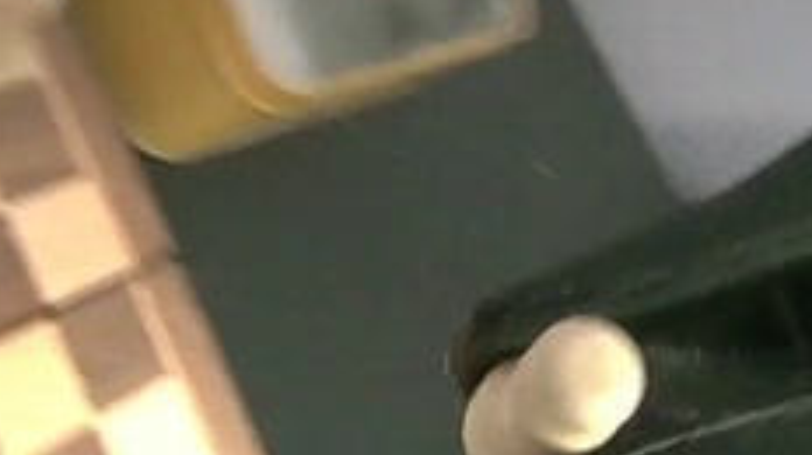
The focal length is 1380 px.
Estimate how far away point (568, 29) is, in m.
0.682
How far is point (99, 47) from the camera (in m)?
0.412
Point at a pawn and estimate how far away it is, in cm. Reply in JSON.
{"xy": [554, 404], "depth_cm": 13.6}
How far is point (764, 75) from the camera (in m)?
0.718
